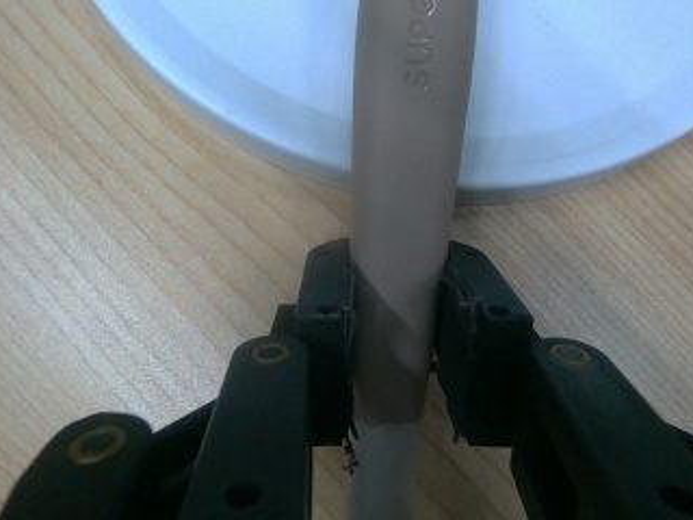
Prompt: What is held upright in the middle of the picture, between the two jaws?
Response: A utensil handle

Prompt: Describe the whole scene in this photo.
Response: A black two-jaw gripper is holding a smooth greyish-brown handle with raised lettering on it. Behind the handle is part of a round white plate-like object, resting on a light wood-grain surface.

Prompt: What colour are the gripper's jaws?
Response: Black

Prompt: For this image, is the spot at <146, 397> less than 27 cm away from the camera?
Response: yes

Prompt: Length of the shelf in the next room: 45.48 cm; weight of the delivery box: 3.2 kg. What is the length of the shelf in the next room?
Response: 45.48 cm

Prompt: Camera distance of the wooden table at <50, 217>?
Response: 11.3 cm

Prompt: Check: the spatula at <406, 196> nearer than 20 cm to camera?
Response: yes

